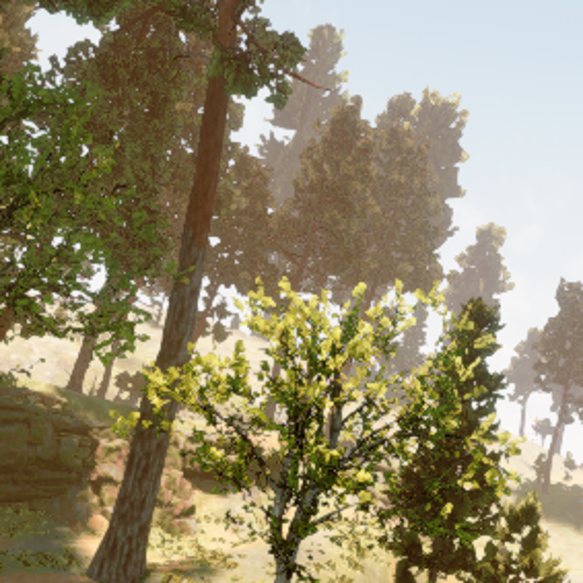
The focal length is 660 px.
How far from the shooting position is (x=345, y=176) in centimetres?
5563

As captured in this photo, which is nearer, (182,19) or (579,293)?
(182,19)

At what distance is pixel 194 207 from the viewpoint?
2857 centimetres

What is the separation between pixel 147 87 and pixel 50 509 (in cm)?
2255

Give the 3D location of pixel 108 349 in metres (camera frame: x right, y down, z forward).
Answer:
(-20.06, 6.62, 75.54)

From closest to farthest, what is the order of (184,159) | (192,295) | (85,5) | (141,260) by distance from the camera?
1. (85,5)
2. (192,295)
3. (141,260)
4. (184,159)

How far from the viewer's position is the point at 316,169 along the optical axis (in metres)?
58.2

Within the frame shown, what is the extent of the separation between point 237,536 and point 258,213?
28.8m

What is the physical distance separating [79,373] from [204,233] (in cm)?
2059

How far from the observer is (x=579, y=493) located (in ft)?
226

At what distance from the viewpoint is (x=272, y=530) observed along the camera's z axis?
14.4m

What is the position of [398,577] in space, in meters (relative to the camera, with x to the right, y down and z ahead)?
(4.05, 10.70, 23.81)

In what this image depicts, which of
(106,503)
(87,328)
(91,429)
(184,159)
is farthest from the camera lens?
(184,159)

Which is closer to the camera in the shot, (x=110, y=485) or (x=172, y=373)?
(x=172, y=373)

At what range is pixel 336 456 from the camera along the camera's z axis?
12.1m

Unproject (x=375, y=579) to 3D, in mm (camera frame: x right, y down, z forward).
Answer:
(3980, 13368, 29628)

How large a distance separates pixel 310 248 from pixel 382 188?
17.7 m

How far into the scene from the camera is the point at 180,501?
3670 cm

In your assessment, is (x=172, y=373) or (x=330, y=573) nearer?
(x=172, y=373)

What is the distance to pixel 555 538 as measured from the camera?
197ft

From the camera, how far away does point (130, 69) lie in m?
35.4

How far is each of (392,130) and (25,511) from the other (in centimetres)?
5285

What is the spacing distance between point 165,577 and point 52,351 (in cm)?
4376
